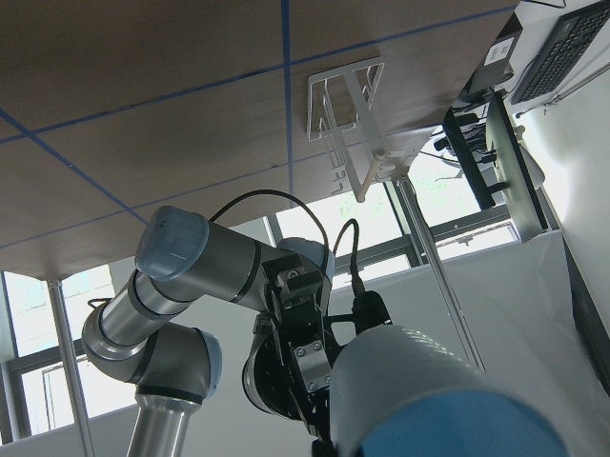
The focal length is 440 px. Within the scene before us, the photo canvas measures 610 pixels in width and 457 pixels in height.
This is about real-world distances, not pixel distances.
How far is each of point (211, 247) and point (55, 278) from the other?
1.122 meters

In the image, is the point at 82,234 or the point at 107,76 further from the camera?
the point at 82,234

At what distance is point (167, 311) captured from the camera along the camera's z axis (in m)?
0.550

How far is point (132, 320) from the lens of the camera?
0.579 metres

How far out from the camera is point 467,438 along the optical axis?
158 millimetres

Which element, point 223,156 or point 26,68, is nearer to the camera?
point 26,68

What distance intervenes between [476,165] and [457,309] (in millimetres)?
454

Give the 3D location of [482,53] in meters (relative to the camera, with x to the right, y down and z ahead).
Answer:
(0.341, -0.342, 0.852)

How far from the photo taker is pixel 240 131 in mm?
845

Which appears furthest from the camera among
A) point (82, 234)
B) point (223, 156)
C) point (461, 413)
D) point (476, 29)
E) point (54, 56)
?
point (82, 234)

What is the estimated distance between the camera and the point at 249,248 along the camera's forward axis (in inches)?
20.40

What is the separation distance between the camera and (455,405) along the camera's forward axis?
158 millimetres

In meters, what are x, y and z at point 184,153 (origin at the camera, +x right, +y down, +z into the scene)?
(-0.234, -0.150, 0.858)

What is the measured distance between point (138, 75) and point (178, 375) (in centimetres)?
46.3

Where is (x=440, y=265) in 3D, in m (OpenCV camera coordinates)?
(0.430, 0.108, 1.408)

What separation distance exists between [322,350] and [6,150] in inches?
23.52

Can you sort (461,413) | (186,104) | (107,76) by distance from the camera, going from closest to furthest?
1. (461,413)
2. (107,76)
3. (186,104)

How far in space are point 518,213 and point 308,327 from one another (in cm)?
98.4

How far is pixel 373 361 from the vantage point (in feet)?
0.525

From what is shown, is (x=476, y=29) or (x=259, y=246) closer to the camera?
(x=259, y=246)

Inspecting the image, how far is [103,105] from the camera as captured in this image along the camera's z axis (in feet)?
2.089

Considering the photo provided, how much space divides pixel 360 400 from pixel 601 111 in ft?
8.411

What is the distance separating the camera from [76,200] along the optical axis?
2.953 ft
